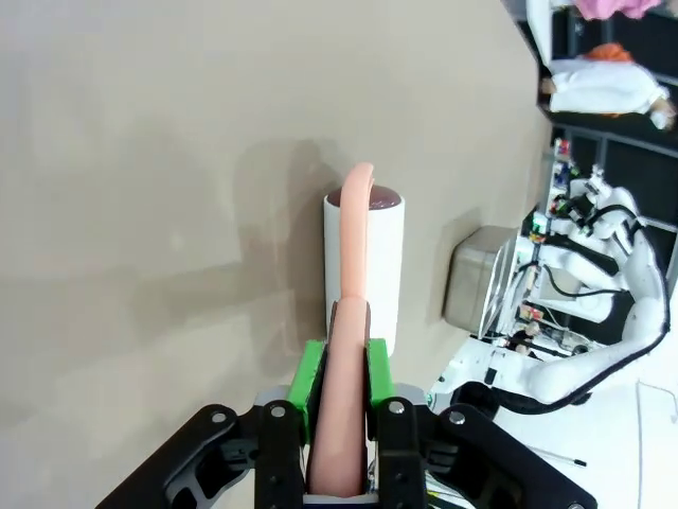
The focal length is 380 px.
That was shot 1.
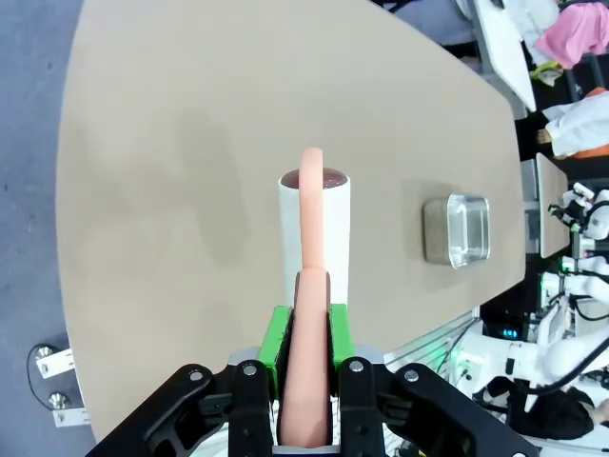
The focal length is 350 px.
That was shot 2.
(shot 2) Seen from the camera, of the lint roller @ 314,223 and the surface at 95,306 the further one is the surface at 95,306.
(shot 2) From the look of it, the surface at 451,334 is 92.5 centimeters from the camera.
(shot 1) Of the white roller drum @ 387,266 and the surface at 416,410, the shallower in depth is the surface at 416,410.
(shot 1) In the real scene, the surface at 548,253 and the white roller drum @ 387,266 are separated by 194.5 centimeters, point to point.
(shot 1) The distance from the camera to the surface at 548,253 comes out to 181.9 centimeters.
